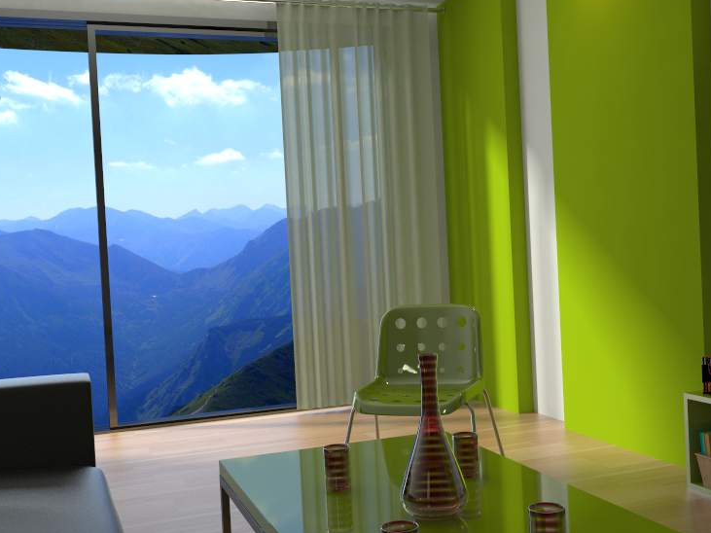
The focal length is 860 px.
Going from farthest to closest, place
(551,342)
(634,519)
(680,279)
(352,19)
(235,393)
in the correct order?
(235,393) > (352,19) > (551,342) > (680,279) > (634,519)

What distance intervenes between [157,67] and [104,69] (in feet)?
2.14

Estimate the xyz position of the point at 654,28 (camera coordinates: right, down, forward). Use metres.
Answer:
(1.30, -1.04, 3.72)

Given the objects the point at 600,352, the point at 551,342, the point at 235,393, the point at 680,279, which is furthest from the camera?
the point at 235,393

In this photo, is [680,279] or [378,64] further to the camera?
[378,64]

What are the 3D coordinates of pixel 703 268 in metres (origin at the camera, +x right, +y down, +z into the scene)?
(1.44, 0.01, 3.52)

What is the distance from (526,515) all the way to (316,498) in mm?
579

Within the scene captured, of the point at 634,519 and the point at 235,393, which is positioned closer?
the point at 634,519

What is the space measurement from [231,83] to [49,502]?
965 centimetres

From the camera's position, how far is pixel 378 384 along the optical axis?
366 centimetres

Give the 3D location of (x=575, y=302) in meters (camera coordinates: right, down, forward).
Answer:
(1.14, 0.19, 4.42)

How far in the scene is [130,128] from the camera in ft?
36.9

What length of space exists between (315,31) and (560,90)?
174 centimetres

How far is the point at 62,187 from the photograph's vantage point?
11.0 meters

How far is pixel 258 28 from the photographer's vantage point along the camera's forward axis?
17.9 ft

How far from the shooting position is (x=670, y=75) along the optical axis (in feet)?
11.9

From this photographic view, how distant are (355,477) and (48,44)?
386 inches

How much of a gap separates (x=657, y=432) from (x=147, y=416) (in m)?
8.58

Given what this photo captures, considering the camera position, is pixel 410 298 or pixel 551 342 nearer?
pixel 551 342

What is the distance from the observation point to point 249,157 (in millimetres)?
11497

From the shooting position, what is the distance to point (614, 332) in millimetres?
4112

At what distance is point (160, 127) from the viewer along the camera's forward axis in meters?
11.3

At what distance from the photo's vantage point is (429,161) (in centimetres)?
568
